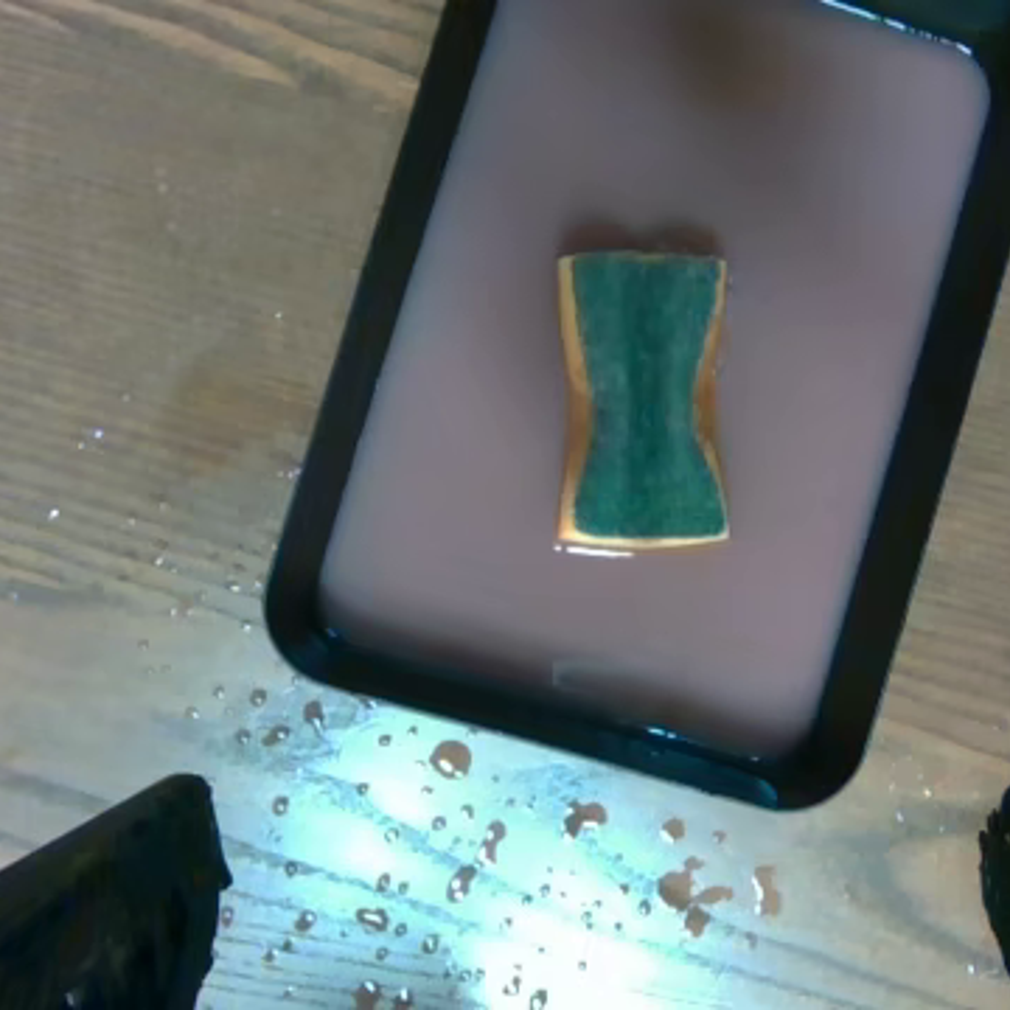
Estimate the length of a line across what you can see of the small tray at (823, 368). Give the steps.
True span ≈ 21.0 cm
Opposite edges: (367, 251), (961, 421)
Apparent span = sqrt((961 - 367)^2 + (421 - 251)^2) = 618 px
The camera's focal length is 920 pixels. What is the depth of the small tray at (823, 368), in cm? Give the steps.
Depth = focal length * true span / apparent span = 920 * 21.0 / 618 = 31.3 cm
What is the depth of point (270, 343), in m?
0.304
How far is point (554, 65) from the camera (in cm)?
30.7
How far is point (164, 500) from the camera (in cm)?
30.2
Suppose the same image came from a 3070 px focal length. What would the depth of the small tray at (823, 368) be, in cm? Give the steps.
Depth = focal length * true span / apparent span = 3070 * 21.0 / 618 = 104.3 cm
